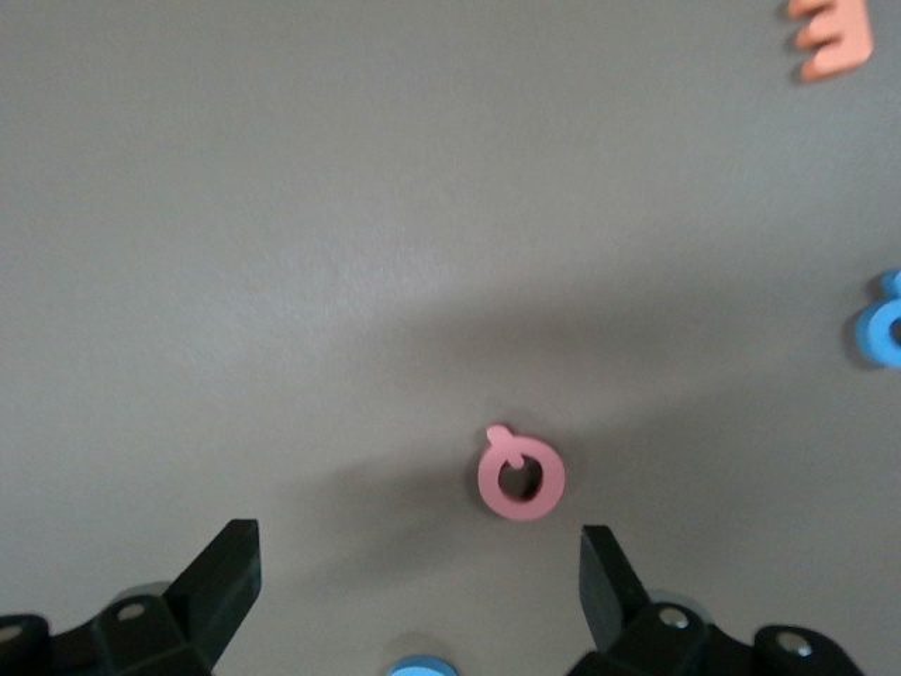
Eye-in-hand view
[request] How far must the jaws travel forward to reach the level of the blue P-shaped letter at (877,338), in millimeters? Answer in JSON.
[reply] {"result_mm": 40}
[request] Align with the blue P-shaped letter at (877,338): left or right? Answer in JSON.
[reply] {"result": "right"}
